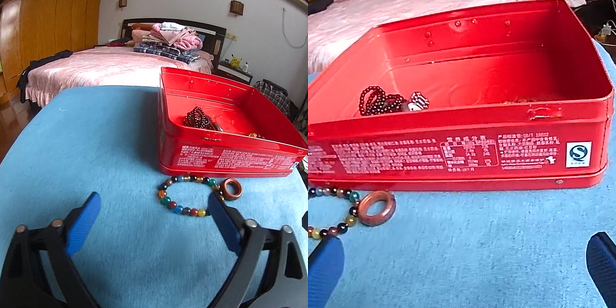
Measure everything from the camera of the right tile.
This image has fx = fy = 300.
Prompt: Give me the depth of the tin at [455, 154]. Use cm. Tell me briefly.
Response: Estimated at 18.6 centimetres.

Prompt: How much distance separates the camera from the surface at [495, 59] in cm? Tell me briefly.
Response: Approximately 36.1 centimetres.

Prompt: Are the camera and the surface at [518, 77] separated by more than 18 centimetres? Reply YES or NO.
Response: YES

Prompt: Ranking the surface at [448, 179] and the surface at [598, 253] by distance from the camera, which comes out farther? Answer in a sentence.
Response: It would be the surface at [448, 179].

Prompt: Need the closer of the surface at [400, 198] and the surface at [446, 31] to the camera. Answer in a sentence.
Response: It's the surface at [400, 198].

Prompt: 39 centimetres: is the surface at [575, 31] farther than that from the camera? Reply YES or NO.
Response: NO

Prompt: Checking: how far is the surface at [518, 77] from the tin at [455, 154] in cm? Tell me briefly.
Response: Approximately 16.9 centimetres.

